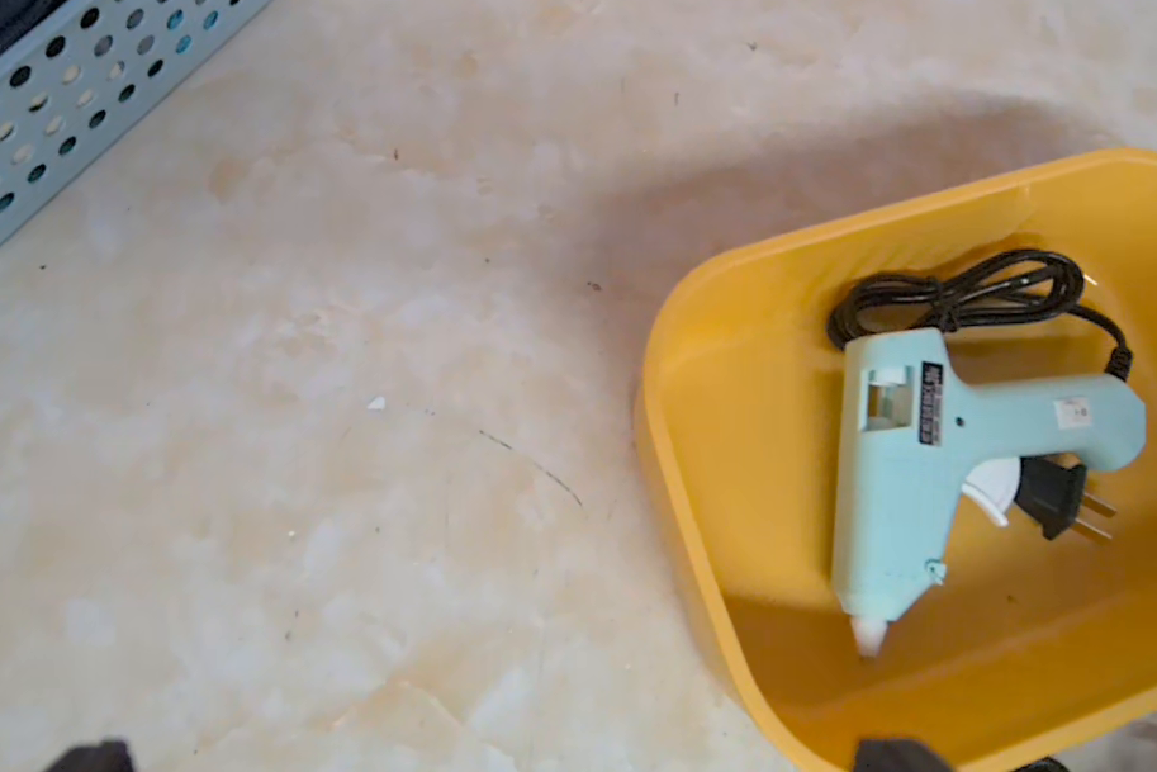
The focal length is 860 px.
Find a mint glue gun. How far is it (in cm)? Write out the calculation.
Pixel: (959, 462)
Edges: (861, 337), (994, 515)
Size in pixels = √((994 - 861)² + (515 - 337)²) = 222 px
Real size ≈ 7.8 cm
Distance = focal length × real size / size in pixels = 860 × 7.8 / 222 = 30.2 cm
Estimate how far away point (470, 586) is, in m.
0.313
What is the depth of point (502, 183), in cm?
36.4
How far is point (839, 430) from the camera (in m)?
0.339
